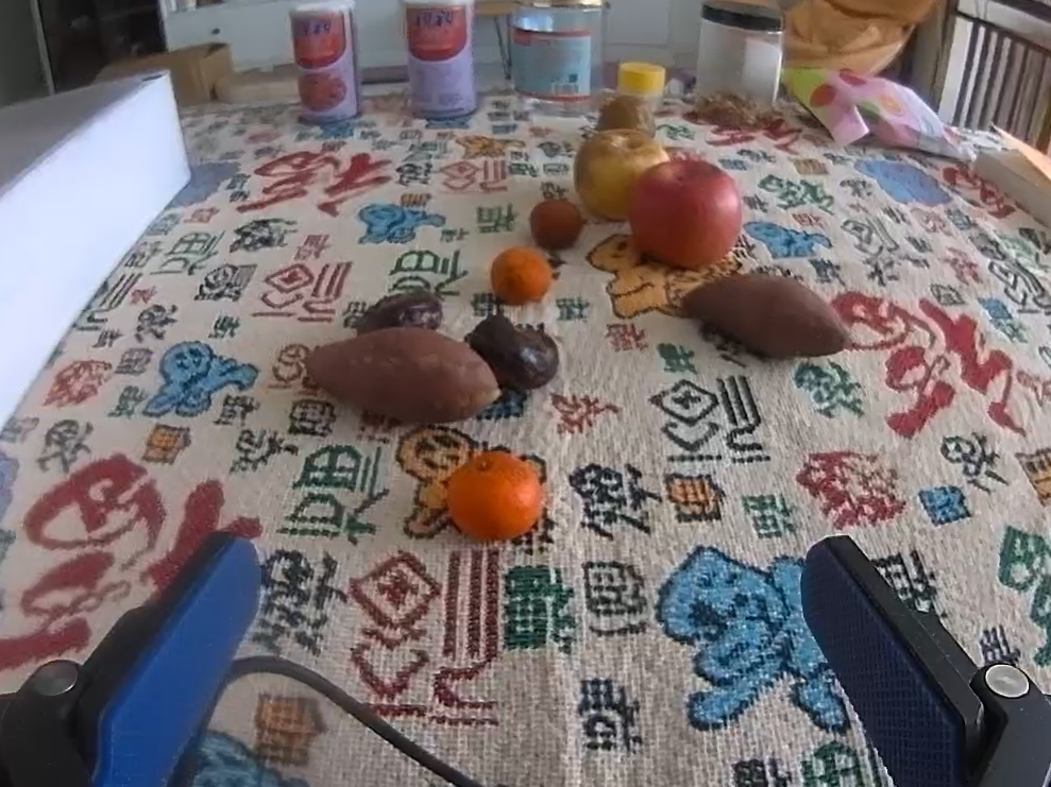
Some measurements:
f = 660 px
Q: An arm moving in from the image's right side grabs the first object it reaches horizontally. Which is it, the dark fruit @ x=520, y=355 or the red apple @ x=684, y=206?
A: The red apple
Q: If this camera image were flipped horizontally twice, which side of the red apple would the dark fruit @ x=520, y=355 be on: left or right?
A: Left
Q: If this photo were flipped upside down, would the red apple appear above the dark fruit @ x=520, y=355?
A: No
